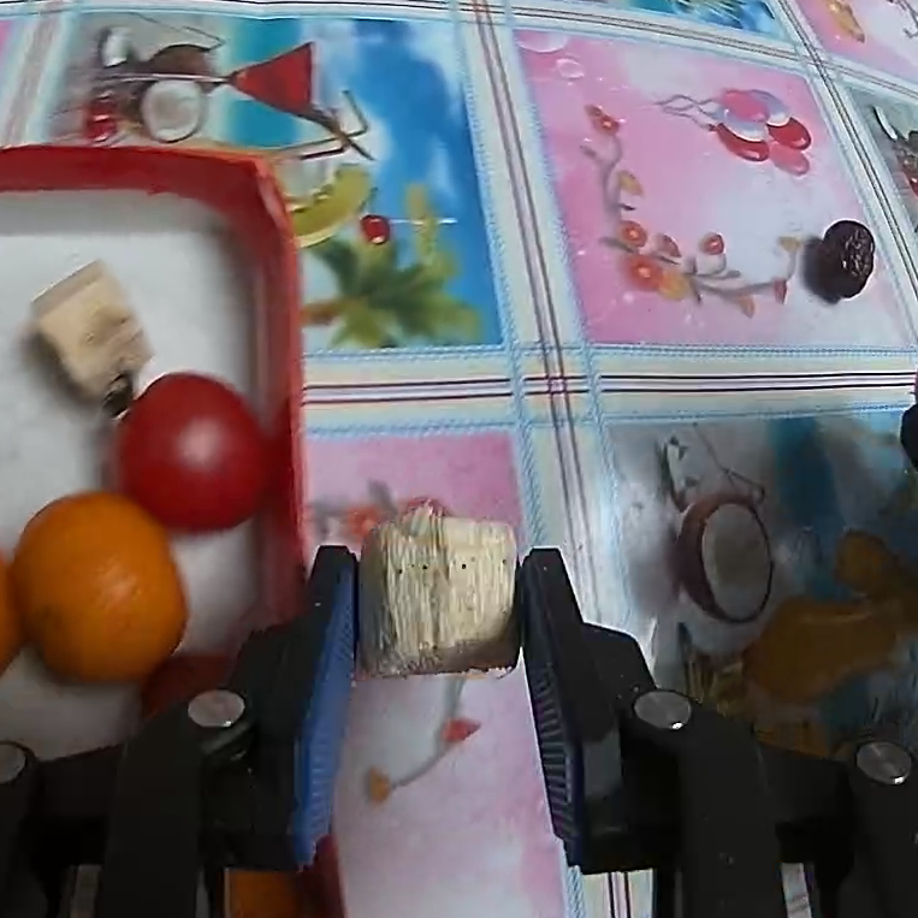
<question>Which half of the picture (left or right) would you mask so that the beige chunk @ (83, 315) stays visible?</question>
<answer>right</answer>
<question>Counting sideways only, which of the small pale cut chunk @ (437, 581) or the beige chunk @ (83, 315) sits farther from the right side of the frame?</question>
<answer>the beige chunk</answer>
